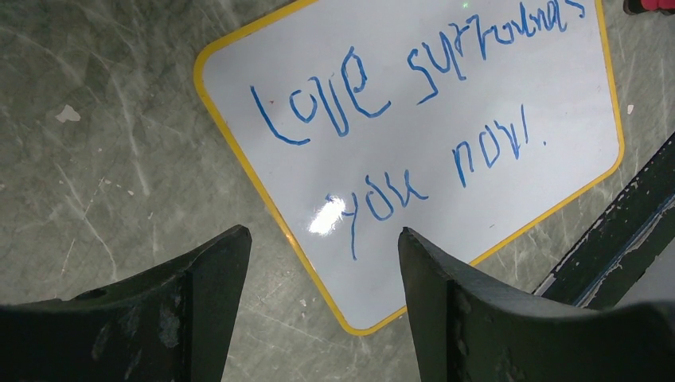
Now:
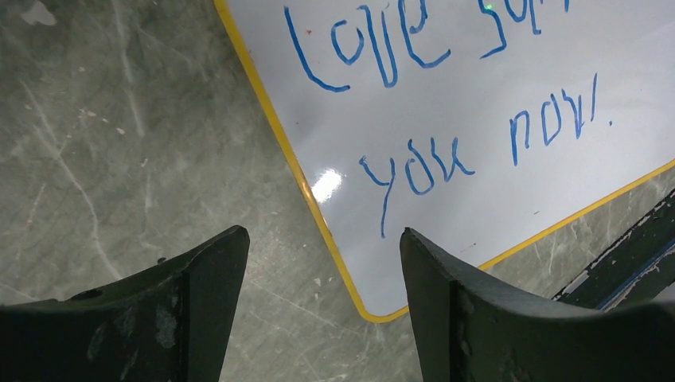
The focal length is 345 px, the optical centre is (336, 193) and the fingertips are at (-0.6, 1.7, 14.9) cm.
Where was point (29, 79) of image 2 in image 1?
[61, 161]
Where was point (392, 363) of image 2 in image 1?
[380, 373]
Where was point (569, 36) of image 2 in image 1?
[491, 78]
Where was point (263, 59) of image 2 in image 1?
[238, 126]
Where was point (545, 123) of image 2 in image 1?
[485, 149]
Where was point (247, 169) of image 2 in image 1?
[233, 212]
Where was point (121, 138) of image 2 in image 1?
[131, 198]
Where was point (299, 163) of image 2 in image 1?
[275, 204]
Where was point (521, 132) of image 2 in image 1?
[465, 159]
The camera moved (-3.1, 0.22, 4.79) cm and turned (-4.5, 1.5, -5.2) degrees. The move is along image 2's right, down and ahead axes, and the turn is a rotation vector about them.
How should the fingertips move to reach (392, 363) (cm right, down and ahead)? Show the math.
In image 1: (380, 373)
Lens distortion: small
Corrected for the turn = (380, 373) rotated by (4.5, -1.5, 5.2) degrees = (355, 342)
Parallax in x = 355 - 392 = -37 px
Pixels from centre = 355 - 336 = 19 px
Depth = (focal length × move right - pixels from centre × move ahead) / parallax = (345 × (-3.1) - 19 × 4.79) / (-37) = (-1069.5 - 91.01) / (-37) = -1160.51 / (-37) = 31.4 cm
Right of the camera = (x - centre x) × depth / focal length = (392 - 336) × 31.4 / 345 = 5.1 cm
Down from the camera = (y - centre y) × depth / focal length = (363 - 193) × 31.4 / 345 = 15.5 cm
Offset = (right, down, depth) - fingertips = (5.1, 15.5, 31.4) - (-0.6, 1.7, 14.9) = (5.7, 13.8, 16.5) cm
Between the fingers? no
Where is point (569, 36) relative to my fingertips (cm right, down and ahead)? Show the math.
In image 1: (491, 78)
Lens distortion: small
Corrected for the turn = (491, 78) rotated by (4.5, -1.5, 5.2) degrees = (496, 63)
Parallax in x = 496 - 569 = -73 px
Pixels from centre = 496 - 336 = 160 px
Depth = (focal length × move right - pixels from centre × move ahead) / parallax = (345 × (-3.1) - 160 × 4.79) / (-73) = (-1069.5 - 766.4) / (-73) = -1835.9 / (-73) = 25.1 cm
Right of the camera ≈ 17.2 cm
Down from the camera ≈ -11.7 cm
Offset = (right, down, depth) - fingertips = (17.2, -11.7, 25.1) - (-0.6, 1.7, 14.9) = (17.8, -13.4, 10.2) cm
Between the fingers? no
